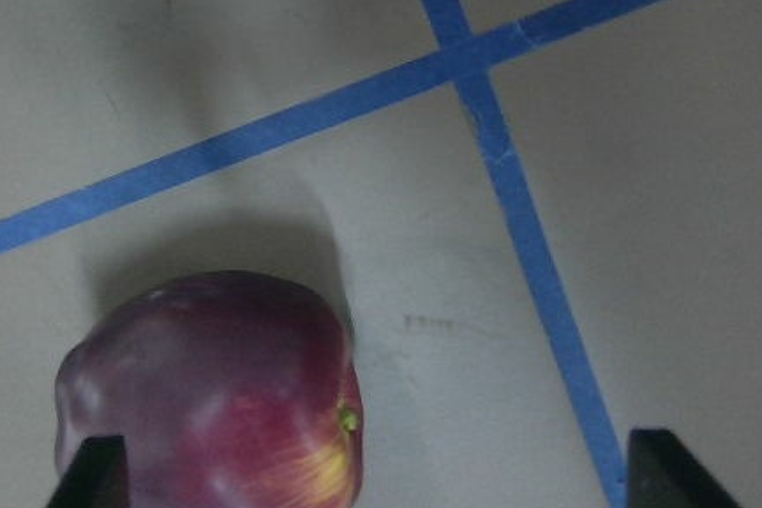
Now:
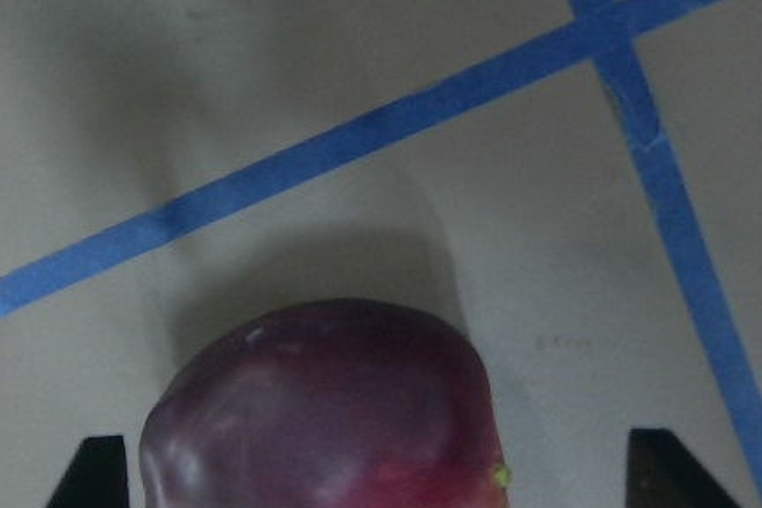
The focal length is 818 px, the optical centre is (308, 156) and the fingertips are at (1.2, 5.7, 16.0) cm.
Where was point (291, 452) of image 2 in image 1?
[172, 385]
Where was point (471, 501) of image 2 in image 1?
[310, 431]
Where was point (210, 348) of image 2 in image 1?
[122, 305]
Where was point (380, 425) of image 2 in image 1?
[243, 367]
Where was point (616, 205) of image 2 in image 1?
[472, 207]
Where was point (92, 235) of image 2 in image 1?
[33, 207]
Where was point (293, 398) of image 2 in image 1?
[178, 343]
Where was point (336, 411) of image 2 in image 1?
[211, 355]
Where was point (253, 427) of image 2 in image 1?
[144, 366]
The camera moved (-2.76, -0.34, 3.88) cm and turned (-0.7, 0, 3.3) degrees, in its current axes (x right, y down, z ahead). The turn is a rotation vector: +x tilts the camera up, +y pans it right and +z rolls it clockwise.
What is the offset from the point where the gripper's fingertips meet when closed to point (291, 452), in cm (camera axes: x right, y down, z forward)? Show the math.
Match in image 1: (172, 385)
Lens distortion: small
Corrected for the turn = (172, 385) rotated by (0.7, 0, -3.3) degrees = (186, 382)
Parallax in x = 186 − 291 = -105 px
Pixels from centre = 186 − 308 = -122 px
Depth = (focal length × move right − pixels from centre × move ahead) / parallax = (818 × (-2.76) − (-122) × 3.88) / (-105) = (-2257.68 − (-473.36)) / (-105) = -1784.32 / (-105) = 17.0 cm
Right of the camera = (x − centre x) × depth / focal length = (291 − 308) × 17.0 / 818 = -0.4 cm
Down from the camera = (y − centre y) × depth / focal length = (452 − 156) × 17.0 / 818 = 6.2 cm
Offset = (right, down, depth) − fingertips = (-0.4, 6.2, 17.0) − (1.2, 5.7, 16.0) = (-1.6, 0.5, 1.0) cm
Is that point where the fingertips would close? maybe
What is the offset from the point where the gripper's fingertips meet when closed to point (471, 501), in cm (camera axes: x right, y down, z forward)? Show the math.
Match in image 1: (310, 431)
Lens distortion: small
Corrected for the turn = (310, 431) rotated by (0.7, 0, -3.3) degrees = (325, 419)
Parallax in x = 325 − 471 = -146 px
Pixels from centre = 325 − 308 = 17 px
Depth = (focal length × move right − pixels from centre × move ahead) / parallax = (818 × (-2.76) − 17 × 3.88) / (-146) = (-2257.68 − 65.96) / (-146) = -2323.64 / (-146) = 15.9 cm
Right of the camera = (x − centre x) × depth / focal length = (471 − 308) × 15.9 / 818 = 3.2 cm
Down from the camera = (y − centre y) × depth / focal length = (501 − 156) × 15.9 / 818 = 6.7 cm
Offset = (right, down, depth) − fingertips = (3.2, 6.7, 15.9) − (1.2, 5.7, 16.0) = (2.0, 1.0, -0.1) cm
Is that point where the fingertips would close? maybe
